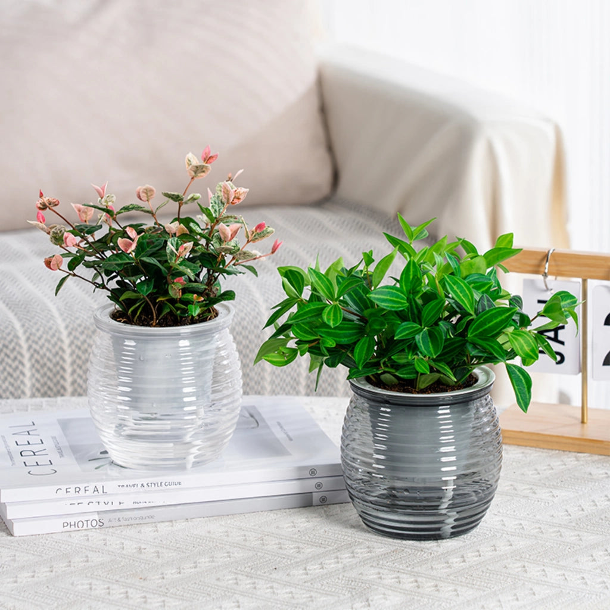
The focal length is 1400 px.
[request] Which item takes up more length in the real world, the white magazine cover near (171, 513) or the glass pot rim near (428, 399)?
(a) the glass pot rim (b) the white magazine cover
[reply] b
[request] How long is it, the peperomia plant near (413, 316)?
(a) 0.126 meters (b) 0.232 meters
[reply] b
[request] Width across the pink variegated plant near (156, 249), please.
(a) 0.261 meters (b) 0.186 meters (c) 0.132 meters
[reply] b
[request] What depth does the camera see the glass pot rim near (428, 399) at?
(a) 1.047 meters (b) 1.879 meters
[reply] a
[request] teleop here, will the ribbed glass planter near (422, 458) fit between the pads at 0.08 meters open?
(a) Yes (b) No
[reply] b
